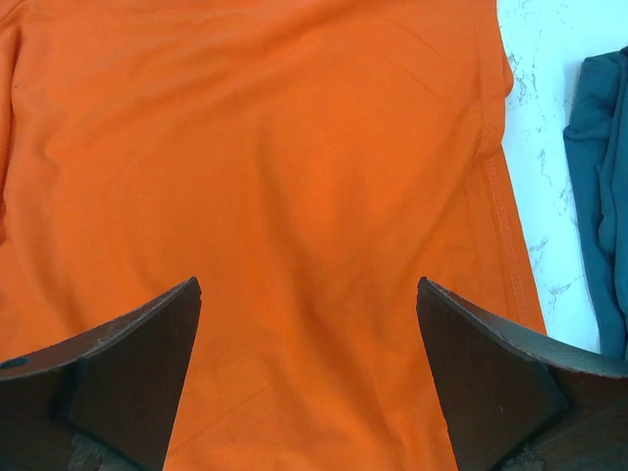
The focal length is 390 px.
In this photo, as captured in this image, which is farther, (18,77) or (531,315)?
(18,77)

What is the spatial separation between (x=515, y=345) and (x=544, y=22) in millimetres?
343

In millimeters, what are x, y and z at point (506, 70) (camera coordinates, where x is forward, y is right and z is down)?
(296, 152, -130)

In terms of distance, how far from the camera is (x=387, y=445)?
242mm

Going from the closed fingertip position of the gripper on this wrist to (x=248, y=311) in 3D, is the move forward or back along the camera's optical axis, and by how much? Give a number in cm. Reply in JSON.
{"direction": "forward", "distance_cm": 11.6}

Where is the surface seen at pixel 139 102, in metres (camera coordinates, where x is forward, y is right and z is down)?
(0.306, -0.139, -0.108)

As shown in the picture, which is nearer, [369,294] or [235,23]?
[369,294]

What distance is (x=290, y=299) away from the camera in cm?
26.7

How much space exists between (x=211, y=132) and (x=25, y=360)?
247mm

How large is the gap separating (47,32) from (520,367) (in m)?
0.41

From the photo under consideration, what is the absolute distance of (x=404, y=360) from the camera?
25.7 centimetres

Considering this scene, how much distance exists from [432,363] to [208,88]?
0.27 meters

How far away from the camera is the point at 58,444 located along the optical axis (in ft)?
0.22

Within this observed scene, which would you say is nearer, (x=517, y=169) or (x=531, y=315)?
(x=531, y=315)

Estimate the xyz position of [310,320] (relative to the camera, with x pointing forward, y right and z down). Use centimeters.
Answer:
(26.3, -0.1, 5.7)

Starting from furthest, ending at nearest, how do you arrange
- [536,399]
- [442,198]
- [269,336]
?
[442,198] > [269,336] > [536,399]

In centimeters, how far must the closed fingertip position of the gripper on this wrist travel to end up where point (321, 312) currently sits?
12.0

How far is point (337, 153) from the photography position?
0.29 meters

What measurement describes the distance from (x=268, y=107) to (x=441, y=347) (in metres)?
0.24

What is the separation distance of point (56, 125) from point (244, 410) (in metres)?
0.26

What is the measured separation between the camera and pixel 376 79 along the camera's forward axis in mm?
305

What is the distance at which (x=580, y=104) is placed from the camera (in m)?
0.29

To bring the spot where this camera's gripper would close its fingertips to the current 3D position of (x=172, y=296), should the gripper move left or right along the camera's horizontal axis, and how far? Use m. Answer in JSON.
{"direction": "left", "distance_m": 0.043}

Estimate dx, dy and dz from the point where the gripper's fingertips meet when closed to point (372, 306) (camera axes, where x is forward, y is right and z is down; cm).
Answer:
(11.6, 4.3, 2.8)

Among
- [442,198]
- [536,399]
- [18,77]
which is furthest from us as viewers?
[18,77]

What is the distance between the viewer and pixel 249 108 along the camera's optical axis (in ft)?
0.99

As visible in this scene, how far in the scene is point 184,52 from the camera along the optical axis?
1.035ft
